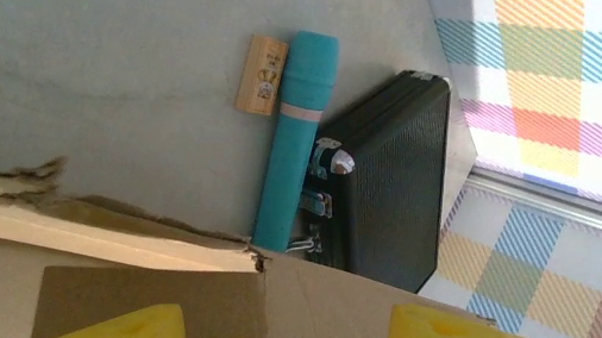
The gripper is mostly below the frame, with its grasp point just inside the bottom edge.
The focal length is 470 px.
Exercise: find the lateral displacement from the fingertips to the case at column 386, row 175. A rough figure will do.
Right 4 inches.
How far is the case at column 386, row 175 in front of your fingers, counting only the direction they point? A rough figure will do.
13 inches.
